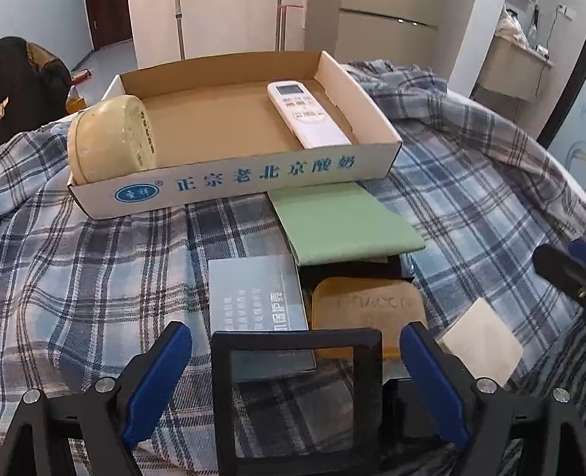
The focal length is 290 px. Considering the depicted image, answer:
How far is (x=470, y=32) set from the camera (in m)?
1.061

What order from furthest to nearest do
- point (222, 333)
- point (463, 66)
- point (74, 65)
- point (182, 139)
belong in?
point (74, 65), point (463, 66), point (182, 139), point (222, 333)

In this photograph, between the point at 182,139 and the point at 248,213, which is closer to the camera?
the point at 248,213

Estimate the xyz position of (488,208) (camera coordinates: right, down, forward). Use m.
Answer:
(0.178, -0.028, 0.223)

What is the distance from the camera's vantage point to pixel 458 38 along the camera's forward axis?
3.689 feet

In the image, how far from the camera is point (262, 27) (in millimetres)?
1261

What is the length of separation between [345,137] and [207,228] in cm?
13.5

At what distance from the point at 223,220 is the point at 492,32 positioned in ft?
6.131

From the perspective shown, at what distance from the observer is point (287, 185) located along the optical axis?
208 millimetres

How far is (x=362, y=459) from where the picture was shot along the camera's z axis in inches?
3.74

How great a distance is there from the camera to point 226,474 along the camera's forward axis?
0.283ft

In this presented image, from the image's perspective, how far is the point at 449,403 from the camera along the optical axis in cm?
6.3

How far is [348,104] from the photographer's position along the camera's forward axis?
0.260m

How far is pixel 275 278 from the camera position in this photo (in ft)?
0.479

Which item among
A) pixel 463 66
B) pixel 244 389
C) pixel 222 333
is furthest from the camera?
pixel 463 66

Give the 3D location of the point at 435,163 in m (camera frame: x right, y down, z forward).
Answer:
(0.137, -0.072, 0.253)

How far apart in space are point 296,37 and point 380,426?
172.2cm

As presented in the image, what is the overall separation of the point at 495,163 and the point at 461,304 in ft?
0.658

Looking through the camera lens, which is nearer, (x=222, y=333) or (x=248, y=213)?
(x=222, y=333)

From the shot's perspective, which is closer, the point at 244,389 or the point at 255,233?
the point at 244,389

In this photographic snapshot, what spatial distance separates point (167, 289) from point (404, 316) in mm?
131

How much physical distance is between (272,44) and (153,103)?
1.420 metres

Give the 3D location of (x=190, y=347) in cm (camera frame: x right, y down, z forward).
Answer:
(-4.2, 4.4, 10.8)
